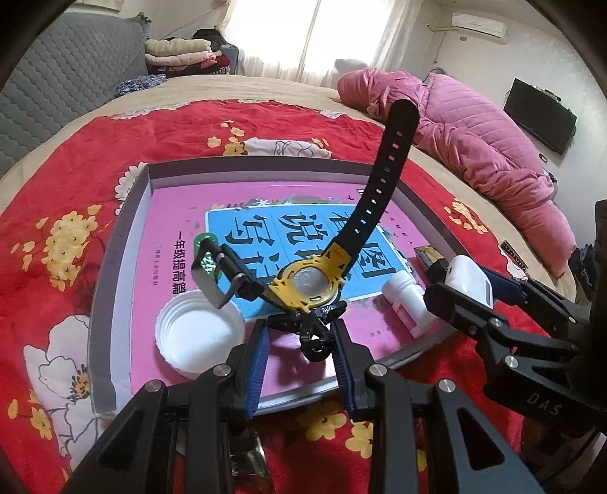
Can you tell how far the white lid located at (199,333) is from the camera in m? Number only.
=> 0.117
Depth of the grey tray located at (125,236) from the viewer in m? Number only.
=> 0.138
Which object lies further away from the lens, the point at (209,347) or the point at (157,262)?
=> point at (157,262)
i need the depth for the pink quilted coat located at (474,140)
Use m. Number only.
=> 0.520
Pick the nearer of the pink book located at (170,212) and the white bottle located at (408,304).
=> white bottle
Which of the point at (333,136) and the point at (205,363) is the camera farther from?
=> point at (333,136)
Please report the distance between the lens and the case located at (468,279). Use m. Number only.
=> 0.117
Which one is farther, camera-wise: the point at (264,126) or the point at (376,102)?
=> point at (376,102)
